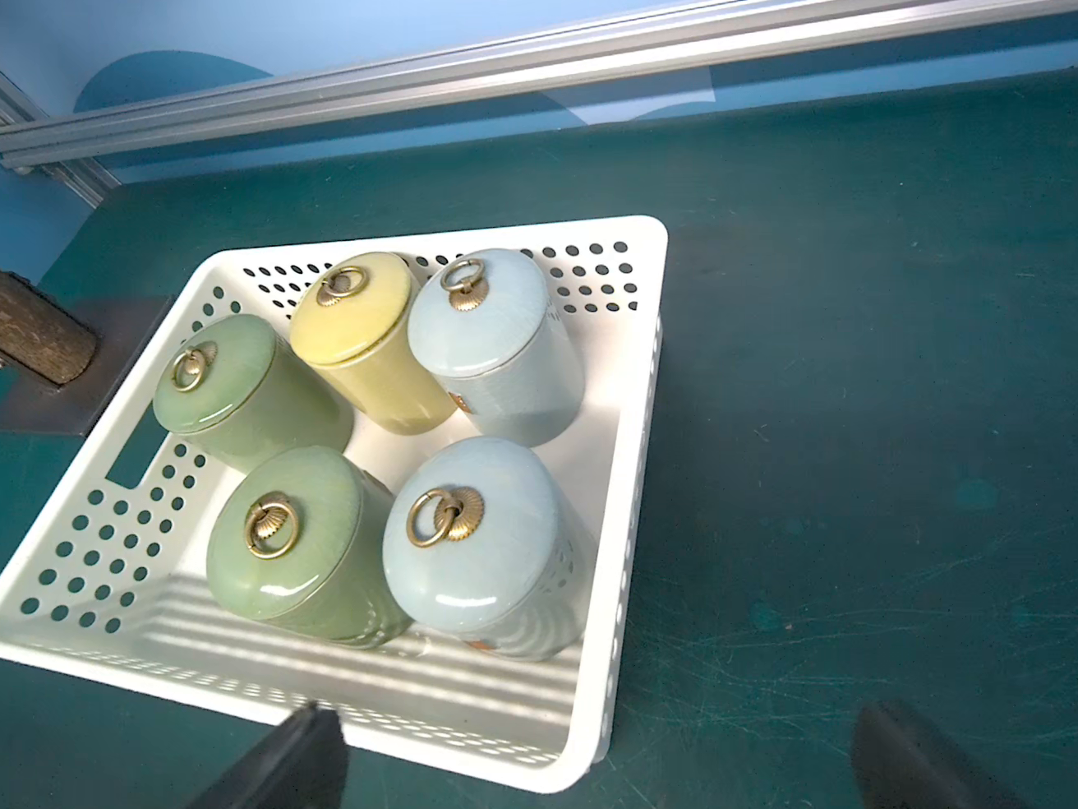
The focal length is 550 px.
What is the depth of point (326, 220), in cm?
54.0
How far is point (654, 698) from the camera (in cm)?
26.9
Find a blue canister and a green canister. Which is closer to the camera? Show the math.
Blue canister: pixel (486, 328), depth ≈ 28.6 cm
Green canister: pixel (294, 565), depth ≈ 25.3 cm
Depths: 25.3 < 28.6
Closer: green canister
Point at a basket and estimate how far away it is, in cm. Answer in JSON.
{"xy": [103, 609], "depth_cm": 33.2}
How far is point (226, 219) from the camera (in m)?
0.58
